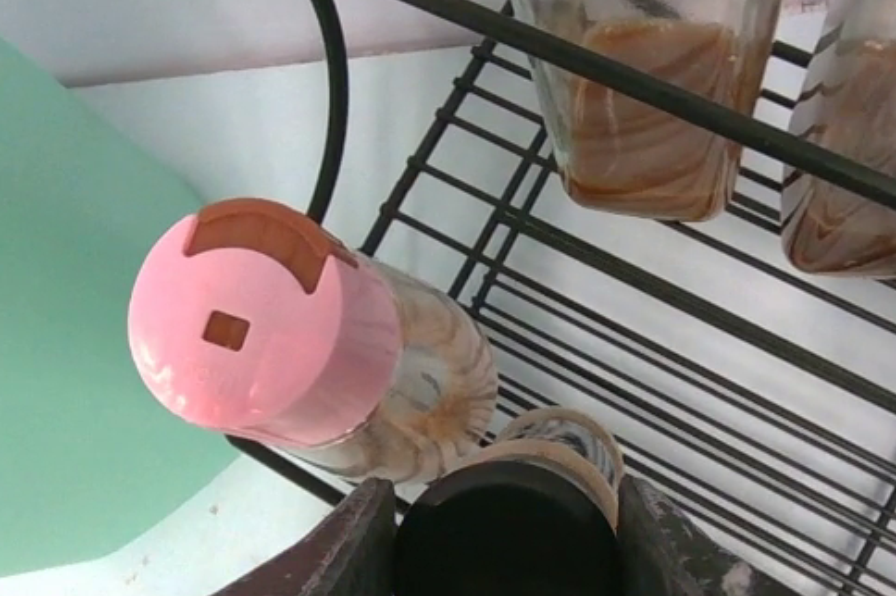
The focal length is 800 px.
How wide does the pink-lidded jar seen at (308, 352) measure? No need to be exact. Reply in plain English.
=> For the pink-lidded jar seen at (308, 352), the width is 4 centimeters.
